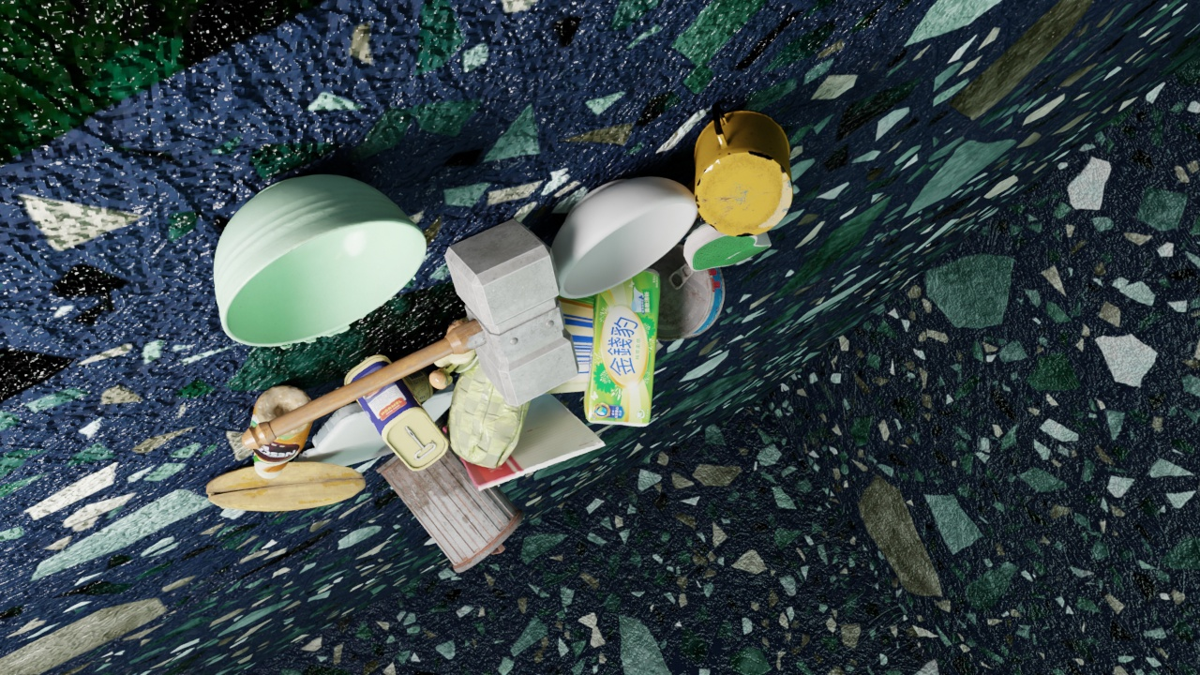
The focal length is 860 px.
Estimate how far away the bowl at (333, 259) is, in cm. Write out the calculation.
Opposite edges: (214, 256), (425, 256)
Physical size ≈ 15.1 cm
Size in the image = 425 − 214 = 211 px
Distance = focal length × physical size ÷ size in the image = 860 × 15.1 ÷ 211 = 61.5 cm
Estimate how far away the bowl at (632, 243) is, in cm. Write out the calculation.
Opposite edges: (553, 265), (694, 195)
Physical size ≈ 16.7 cm
Size in the image = √((694 − 553)² + (265 − 195)²) = 157 px
Distance = focal length × physical size ÷ size in the image = 860 × 16.7 ÷ 157 = 91.5 cm
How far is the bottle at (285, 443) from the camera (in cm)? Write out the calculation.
Opposite edges: (275, 386), (275, 477)
Physical size ≈ 10.0 cm
Size in the image = 477 − 386 = 91 px
Distance = focal length × physical size ÷ size in the image = 860 × 10.0 ÷ 91 = 94.5 cm
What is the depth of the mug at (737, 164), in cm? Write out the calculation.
Opposite edges: (742, 110), (742, 236)
Physical size ≈ 12.7 cm
Size in the image = 236 − 110 = 126 px
Distance = focal length × physical size ÷ size in the image = 860 × 12.7 ÷ 126 = 86.7 cm
